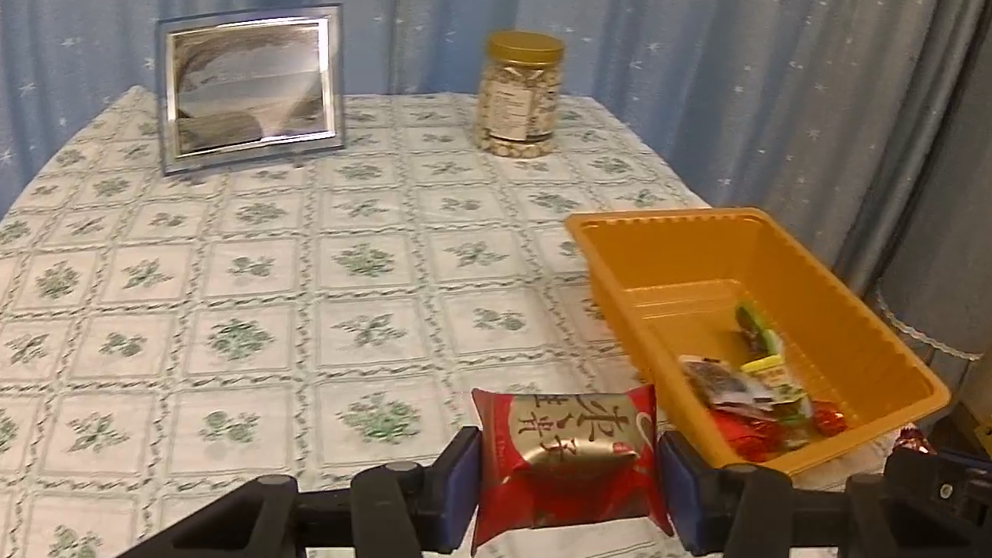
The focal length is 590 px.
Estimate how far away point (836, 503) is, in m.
0.093
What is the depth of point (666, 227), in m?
0.512
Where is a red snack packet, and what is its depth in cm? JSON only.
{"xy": [564, 460], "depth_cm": 13.5}
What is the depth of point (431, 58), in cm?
86.1
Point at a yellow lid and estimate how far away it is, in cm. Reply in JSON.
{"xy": [508, 45], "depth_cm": 63.9}
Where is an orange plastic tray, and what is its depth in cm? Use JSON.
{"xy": [669, 275], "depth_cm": 53.3}
